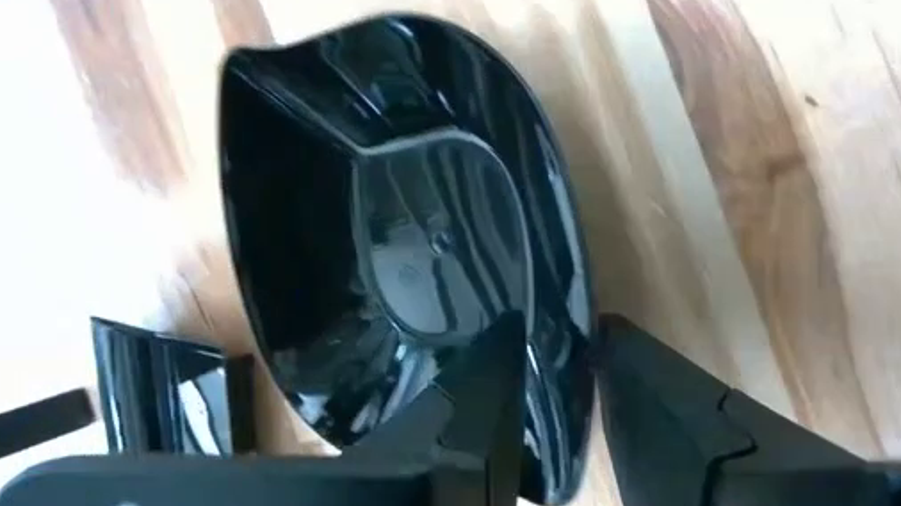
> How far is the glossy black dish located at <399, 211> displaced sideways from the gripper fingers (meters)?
Left by 0.037 m
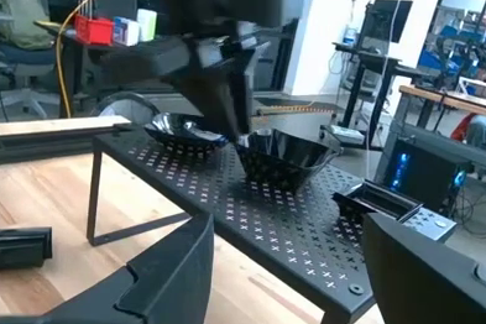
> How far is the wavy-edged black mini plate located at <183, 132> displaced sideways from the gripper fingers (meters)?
Left by 0.089 m
